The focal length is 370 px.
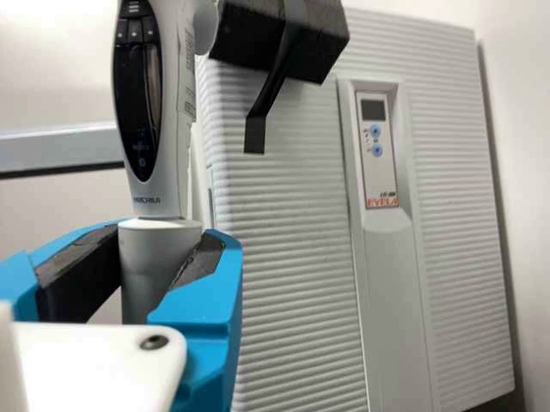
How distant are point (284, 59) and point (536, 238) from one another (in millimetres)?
324

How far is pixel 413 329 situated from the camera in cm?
37.1

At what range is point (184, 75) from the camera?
0.114 metres

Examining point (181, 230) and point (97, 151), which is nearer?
point (181, 230)

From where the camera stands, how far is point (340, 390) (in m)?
0.345

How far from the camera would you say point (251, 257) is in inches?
12.86

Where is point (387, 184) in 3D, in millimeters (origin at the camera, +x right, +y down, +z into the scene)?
(112, -23, 375)

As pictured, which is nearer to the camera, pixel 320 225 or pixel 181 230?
pixel 181 230

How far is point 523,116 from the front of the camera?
40.3 centimetres

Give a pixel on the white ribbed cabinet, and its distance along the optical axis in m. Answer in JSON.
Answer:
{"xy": [292, 274], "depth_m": 0.337}

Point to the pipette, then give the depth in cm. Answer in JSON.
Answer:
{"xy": [149, 112], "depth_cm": 11.0}

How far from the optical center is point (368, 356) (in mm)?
352

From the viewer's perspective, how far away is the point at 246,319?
12.70 inches

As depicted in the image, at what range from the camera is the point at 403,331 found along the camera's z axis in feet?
1.202

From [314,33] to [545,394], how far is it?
432 millimetres

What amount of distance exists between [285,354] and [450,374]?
0.180 metres

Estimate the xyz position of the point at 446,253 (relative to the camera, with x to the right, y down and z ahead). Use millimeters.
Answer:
(180, 49, 395)

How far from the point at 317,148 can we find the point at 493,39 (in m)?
0.257

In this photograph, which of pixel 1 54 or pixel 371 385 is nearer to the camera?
pixel 371 385
